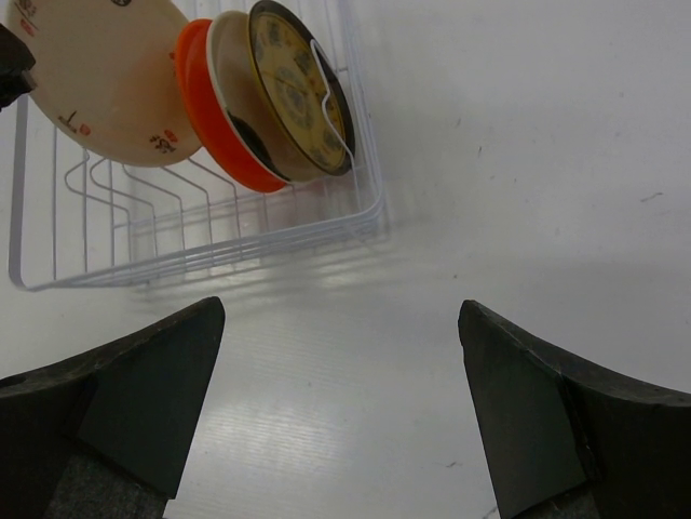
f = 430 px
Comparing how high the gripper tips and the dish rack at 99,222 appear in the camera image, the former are lower.
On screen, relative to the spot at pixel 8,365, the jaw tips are higher.
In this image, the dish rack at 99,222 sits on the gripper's left.
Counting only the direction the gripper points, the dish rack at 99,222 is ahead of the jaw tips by 24.1 centimeters.
